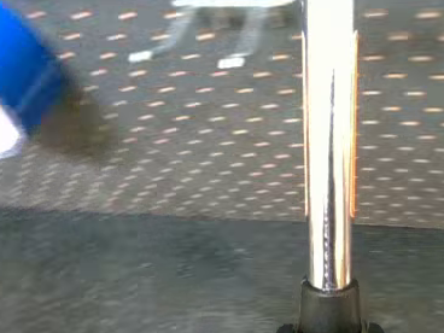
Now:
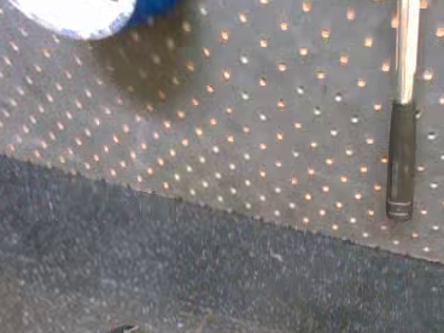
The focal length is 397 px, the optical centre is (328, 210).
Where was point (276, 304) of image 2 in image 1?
[247, 294]
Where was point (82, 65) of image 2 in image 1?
hidden
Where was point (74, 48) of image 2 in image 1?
out of view
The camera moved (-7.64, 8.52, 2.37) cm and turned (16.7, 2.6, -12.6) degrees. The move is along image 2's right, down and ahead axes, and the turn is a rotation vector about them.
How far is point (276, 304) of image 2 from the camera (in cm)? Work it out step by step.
In image 1: (247, 294)
Lens distortion: small
Corrected for the turn = (247, 294) rotated by (-16.7, -2.6, 12.6) degrees = (186, 402)
Disparity in y = 402 - 304 = 98 px
Pixels from centre = 402 - 210 = 192 px
Depth = (focal length * move down - pixels from centre * move ahead) / disparity = (397 * 8.52 - 192 * 2.37) / 98 = (3382.44 - 455.04) / 98 = 2927.4 / 98 = 29.9 cm
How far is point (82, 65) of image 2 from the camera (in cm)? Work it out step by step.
In image 1: hidden, so can't triangulate
Depth by eye ~ 28.9 cm
